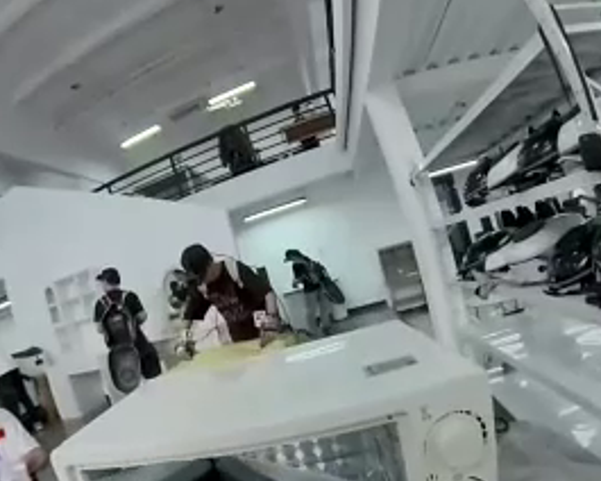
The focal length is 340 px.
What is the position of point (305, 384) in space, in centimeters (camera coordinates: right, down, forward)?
(0.9, 15.0, 33.9)

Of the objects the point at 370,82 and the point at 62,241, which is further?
the point at 62,241

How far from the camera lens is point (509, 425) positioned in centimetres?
56.9

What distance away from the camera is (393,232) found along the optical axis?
569.0 centimetres

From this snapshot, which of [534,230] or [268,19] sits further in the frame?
[268,19]

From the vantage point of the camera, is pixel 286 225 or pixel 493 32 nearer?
pixel 493 32

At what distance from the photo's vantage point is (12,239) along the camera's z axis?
3757mm

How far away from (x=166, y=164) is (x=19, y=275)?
315.9cm

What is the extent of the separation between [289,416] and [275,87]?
20.302ft

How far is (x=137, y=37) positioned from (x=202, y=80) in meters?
1.306

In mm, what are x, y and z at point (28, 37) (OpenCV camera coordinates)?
(-3650, -3106, 3588)

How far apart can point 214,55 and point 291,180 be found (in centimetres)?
257.0

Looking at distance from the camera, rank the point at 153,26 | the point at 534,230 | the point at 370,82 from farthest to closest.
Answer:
the point at 153,26
the point at 370,82
the point at 534,230

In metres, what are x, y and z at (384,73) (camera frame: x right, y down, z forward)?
(0.721, -1.370, 2.778)

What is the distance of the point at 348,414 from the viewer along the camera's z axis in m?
0.255

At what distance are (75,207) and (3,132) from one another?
7.783 ft

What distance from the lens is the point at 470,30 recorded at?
288.5cm

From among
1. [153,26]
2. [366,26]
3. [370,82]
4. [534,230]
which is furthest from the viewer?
[153,26]

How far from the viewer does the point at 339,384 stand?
1.028ft

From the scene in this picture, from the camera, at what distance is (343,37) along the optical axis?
2.589 metres

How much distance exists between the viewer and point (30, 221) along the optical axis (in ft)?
12.448

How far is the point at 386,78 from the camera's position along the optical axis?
2.878m

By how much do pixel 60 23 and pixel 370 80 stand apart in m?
4.319
